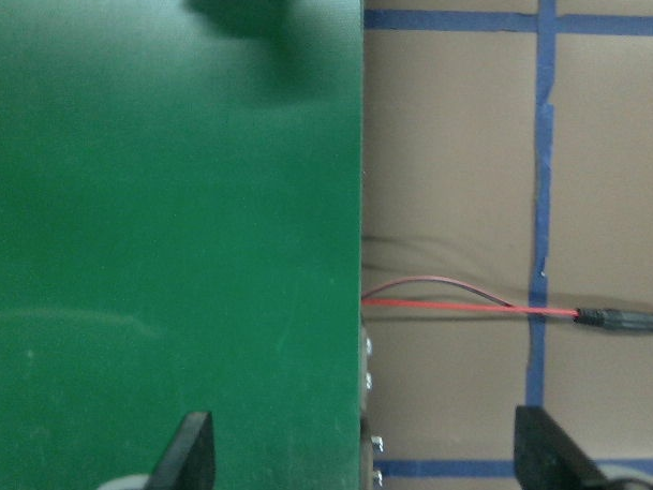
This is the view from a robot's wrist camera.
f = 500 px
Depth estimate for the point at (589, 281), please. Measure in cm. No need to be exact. 27 cm
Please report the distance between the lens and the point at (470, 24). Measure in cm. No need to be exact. 26 cm
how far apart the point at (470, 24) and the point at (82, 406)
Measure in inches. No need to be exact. 10 in
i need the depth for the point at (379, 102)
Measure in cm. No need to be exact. 26 cm
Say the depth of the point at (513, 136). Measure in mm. 261 mm
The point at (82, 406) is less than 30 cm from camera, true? Yes
